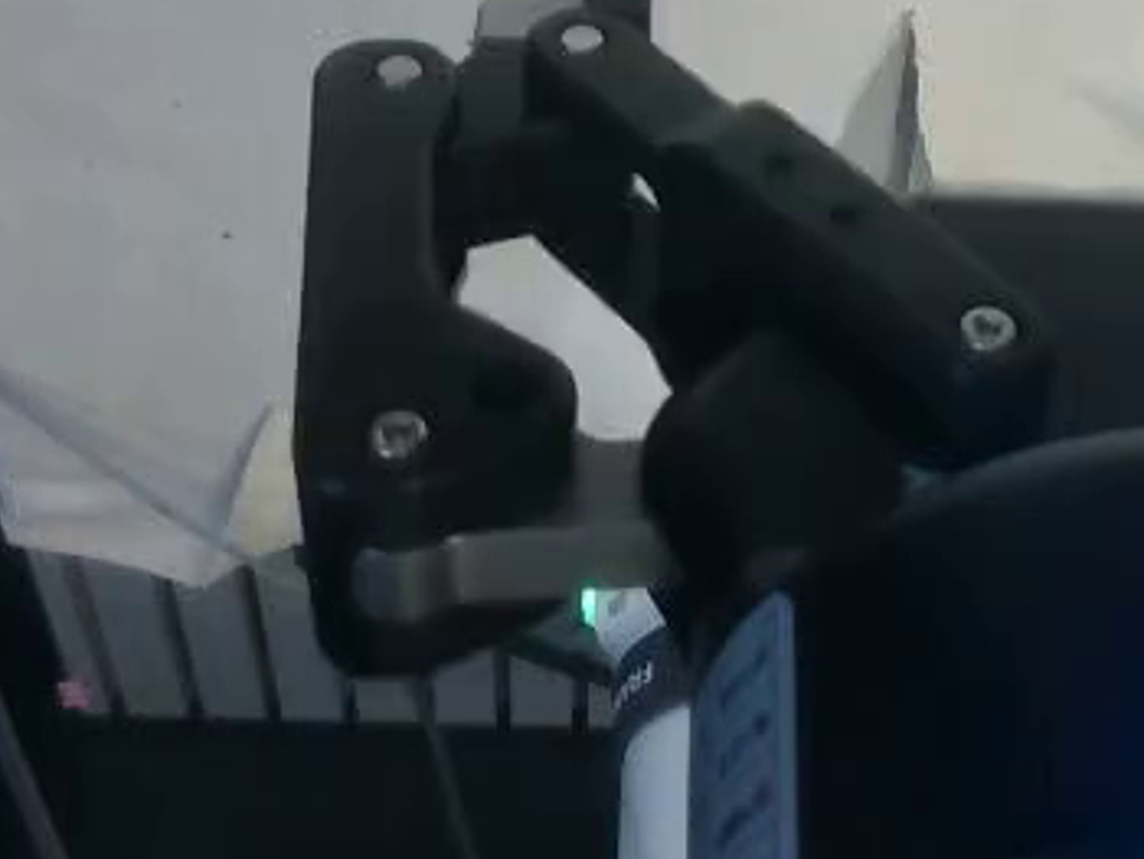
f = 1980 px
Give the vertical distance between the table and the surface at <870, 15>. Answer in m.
~0.00 m
